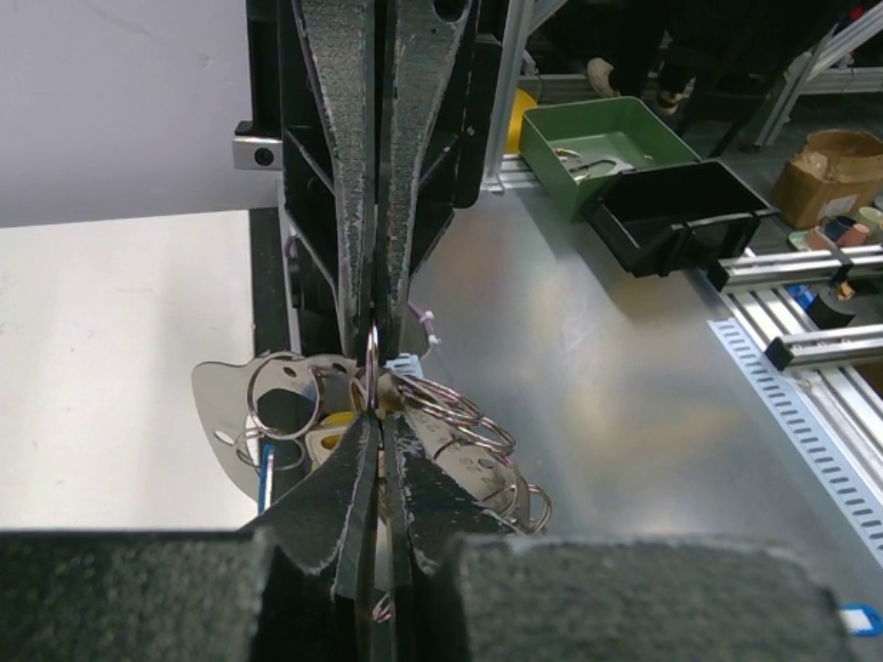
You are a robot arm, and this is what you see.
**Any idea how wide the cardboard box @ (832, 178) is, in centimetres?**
35.4 cm.

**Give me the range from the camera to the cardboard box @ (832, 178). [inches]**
92.9 in.

